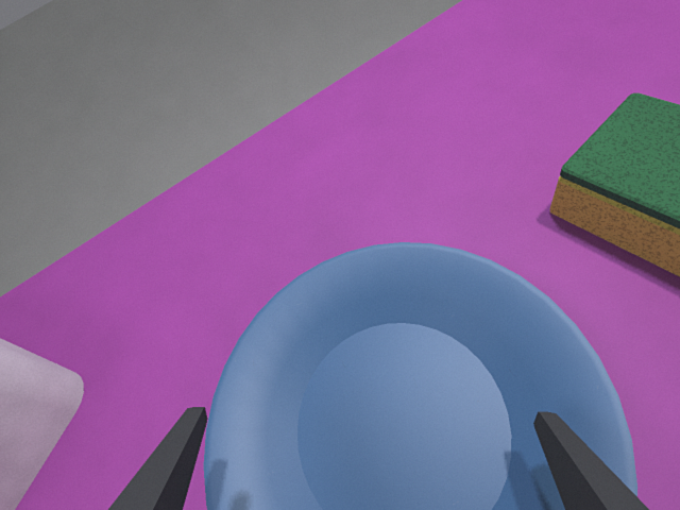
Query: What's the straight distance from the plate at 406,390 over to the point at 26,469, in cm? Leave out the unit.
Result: 18.8
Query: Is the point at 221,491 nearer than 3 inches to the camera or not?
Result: Nope
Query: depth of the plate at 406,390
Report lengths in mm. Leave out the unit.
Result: 167
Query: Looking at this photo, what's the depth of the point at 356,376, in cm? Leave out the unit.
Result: 17.6
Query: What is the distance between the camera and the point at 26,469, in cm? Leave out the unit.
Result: 19.1
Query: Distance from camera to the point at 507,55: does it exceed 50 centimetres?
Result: Nope
